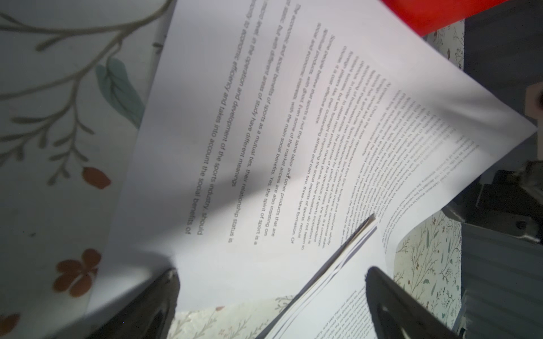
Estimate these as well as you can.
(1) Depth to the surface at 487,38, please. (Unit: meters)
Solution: 0.398 meters, roughly.
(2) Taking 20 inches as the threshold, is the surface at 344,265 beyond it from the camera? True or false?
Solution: False.
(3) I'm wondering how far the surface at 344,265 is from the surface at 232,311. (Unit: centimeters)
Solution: About 11.0 centimeters.
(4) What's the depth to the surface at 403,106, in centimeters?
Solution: 16.8 centimeters or so.
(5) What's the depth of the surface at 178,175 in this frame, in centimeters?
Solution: Somewhere near 9.6 centimeters.
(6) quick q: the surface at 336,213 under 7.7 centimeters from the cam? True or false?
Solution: False.
